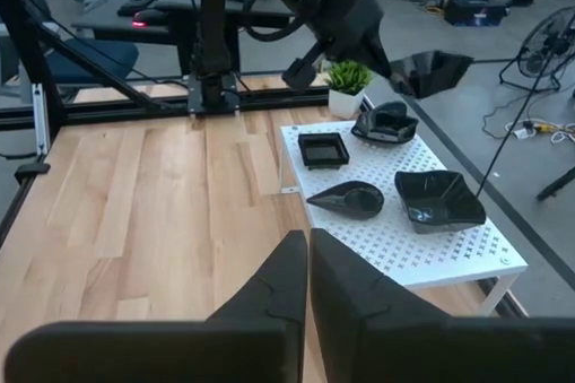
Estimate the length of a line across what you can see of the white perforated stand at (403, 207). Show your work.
True size ≈ 38.1 cm
Edges: (283, 127), (513, 280)
Size in pixels = √((513 − 283)² + (280 − 127)²) = 276 px
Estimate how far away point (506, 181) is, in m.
2.082
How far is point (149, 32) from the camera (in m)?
1.172
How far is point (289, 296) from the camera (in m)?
0.065
